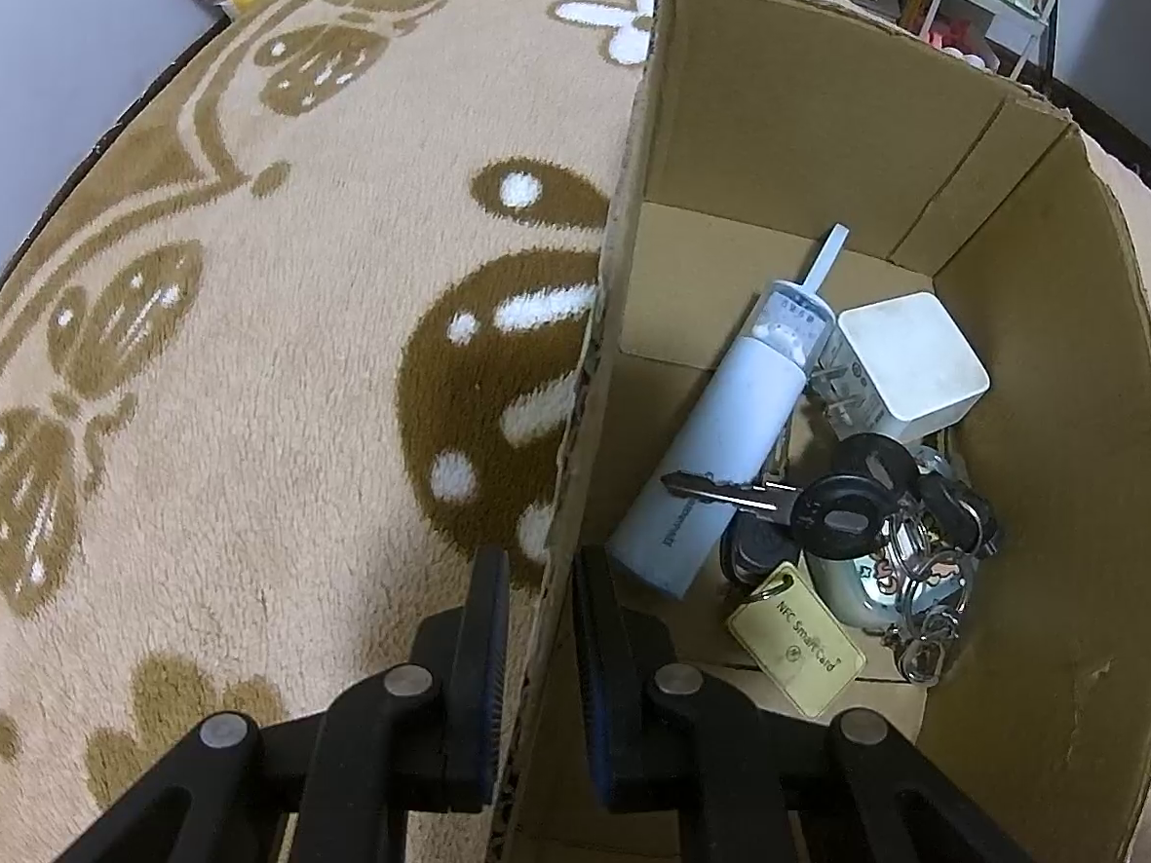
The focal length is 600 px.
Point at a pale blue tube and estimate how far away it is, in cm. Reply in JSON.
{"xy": [730, 447], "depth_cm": 16.6}
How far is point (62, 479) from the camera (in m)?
0.207
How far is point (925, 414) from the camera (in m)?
0.158
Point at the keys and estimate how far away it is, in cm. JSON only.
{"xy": [842, 506], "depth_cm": 14.4}
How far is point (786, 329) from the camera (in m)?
0.181
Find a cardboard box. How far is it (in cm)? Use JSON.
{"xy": [1056, 398], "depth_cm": 13.1}
